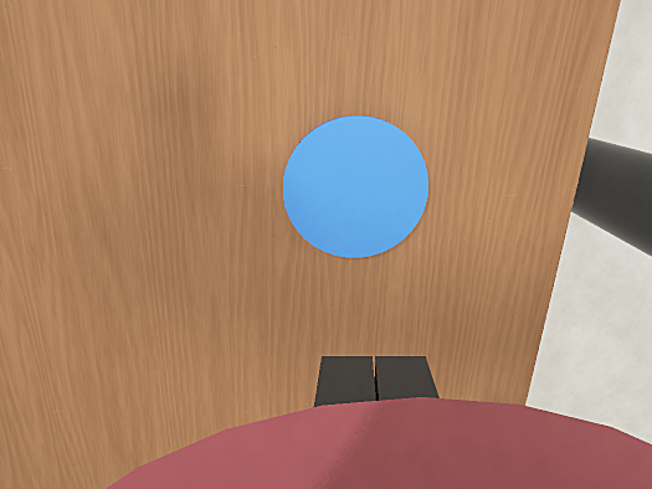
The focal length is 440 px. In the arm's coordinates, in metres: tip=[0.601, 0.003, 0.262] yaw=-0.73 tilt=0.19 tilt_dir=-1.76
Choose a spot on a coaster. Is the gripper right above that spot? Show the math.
Coaster: pixel (355, 186)
Going straight down, the gripper lands at: (335, 189)
Offset right in the picture ≈ 0.014 m
Offset up in the picture ≈ 0.001 m
Picture right, in the arm's axes = (cos(yaw), sin(yaw)) = (cos(-0.73), sin(-0.73)) = (0.745, -0.667)
Picture up, in the arm's axes = (-sin(yaw), cos(yaw)) = (0.667, 0.745)
Move = offset right × picture right + offset up × picture up = 0.014 × (0.745, -0.667) + 0.001 × (0.667, 0.745) = (0.011, -0.009) m
Goal = tip + move = (0.601, 0.003) + (0.011, -0.009) = (0.612, -0.006) m
Length of the move = √(0.011² + (-0.009)²) = 0.014 m
Lined up (within 0.02 m)? 0.014 < 0.02, so yes
